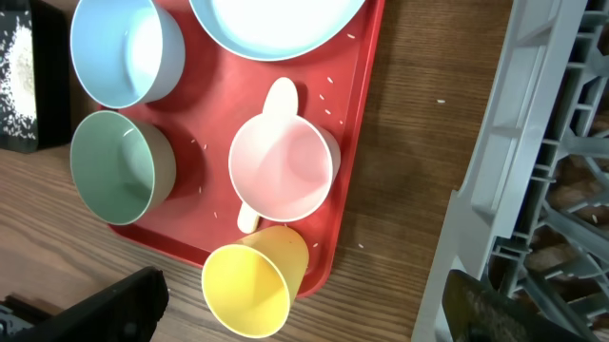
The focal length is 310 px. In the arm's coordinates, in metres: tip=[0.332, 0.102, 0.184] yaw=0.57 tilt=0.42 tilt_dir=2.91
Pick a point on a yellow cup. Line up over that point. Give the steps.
Yellow cup: pixel (254, 269)
Spot straight below the gripper: (367, 182)
Offset right in the image ≈ -0.101 m
Offset up in the image ≈ -0.086 m
Image right, in the arm's axes = (cos(yaw), sin(yaw)) = (cos(0.57), sin(0.57)) = (0.842, 0.540)
Image up, in the arm's axes = (-sin(yaw), cos(yaw)) = (-0.540, 0.842)
Move = offset right × image right + offset up × image up = -0.101 × (0.842, 0.540) + (-0.086) × (-0.540, 0.842) = (-0.039, -0.127) m
New position = tip + move = (0.332, 0.102) + (-0.039, -0.127) = (0.293, -0.025) m
Distance to move = √((-0.039)² + (-0.127)²) = 0.133 m
Lined up before the move (within 0.02 m)? 0.133 ≥ 0.02, so no
